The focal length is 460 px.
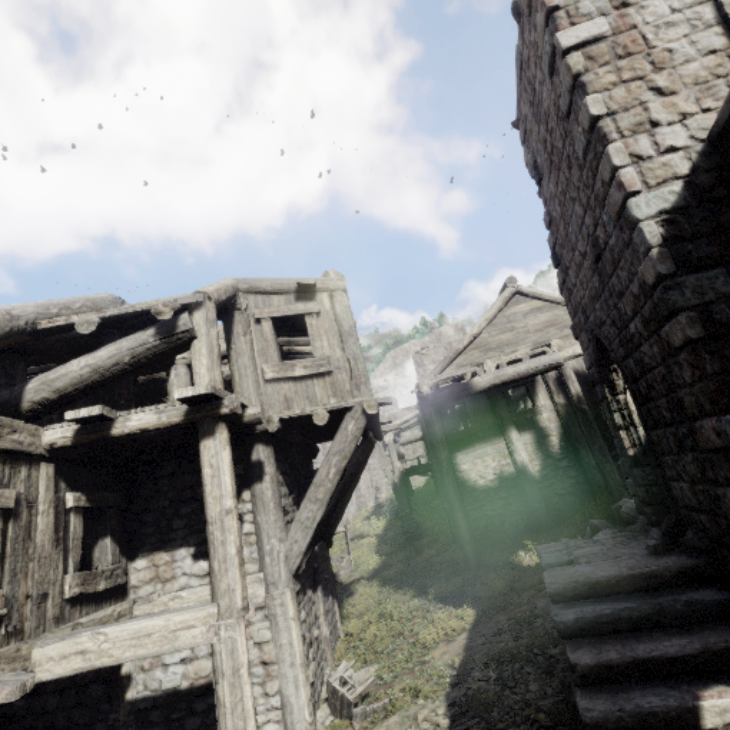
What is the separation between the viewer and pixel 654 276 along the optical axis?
5.60 m

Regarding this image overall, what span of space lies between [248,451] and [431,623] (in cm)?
623

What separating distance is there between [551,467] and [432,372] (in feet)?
17.3

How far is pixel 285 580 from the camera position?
810 centimetres

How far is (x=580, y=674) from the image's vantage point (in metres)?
5.81

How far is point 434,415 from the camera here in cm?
1465

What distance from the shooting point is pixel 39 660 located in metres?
5.85

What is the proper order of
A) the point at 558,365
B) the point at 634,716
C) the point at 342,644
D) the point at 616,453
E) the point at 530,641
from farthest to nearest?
the point at 616,453 → the point at 558,365 → the point at 342,644 → the point at 530,641 → the point at 634,716

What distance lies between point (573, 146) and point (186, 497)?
358 inches

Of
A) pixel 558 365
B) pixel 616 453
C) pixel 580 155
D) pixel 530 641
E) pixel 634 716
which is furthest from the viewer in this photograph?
pixel 616 453

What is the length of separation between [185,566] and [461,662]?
5.15m

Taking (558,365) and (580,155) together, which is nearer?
(580,155)

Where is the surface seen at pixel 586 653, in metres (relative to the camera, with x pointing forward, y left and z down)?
(5.96, -2.84, 3.67)

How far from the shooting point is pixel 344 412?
32.0ft

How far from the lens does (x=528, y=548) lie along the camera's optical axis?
1314 cm

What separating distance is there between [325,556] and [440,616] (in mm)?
3279

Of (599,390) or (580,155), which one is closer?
(580,155)

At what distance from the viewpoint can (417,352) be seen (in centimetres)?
4090

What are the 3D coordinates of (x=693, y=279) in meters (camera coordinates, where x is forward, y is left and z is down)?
(5.34, -3.95, -1.03)

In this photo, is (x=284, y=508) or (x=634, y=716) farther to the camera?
(x=284, y=508)

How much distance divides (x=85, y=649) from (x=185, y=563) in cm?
240

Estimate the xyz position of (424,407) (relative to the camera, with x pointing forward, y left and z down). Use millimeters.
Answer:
(16770, -2206, 1504)

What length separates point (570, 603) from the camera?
6.84 m
